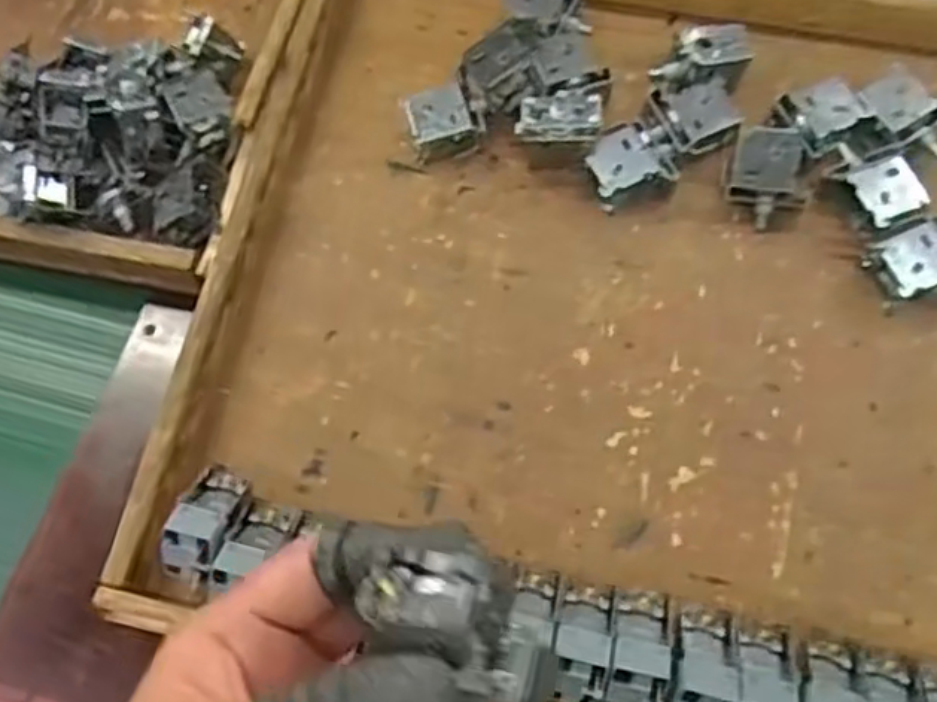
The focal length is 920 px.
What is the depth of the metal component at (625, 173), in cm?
48.4
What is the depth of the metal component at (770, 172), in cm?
46.7
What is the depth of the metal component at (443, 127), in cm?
49.4
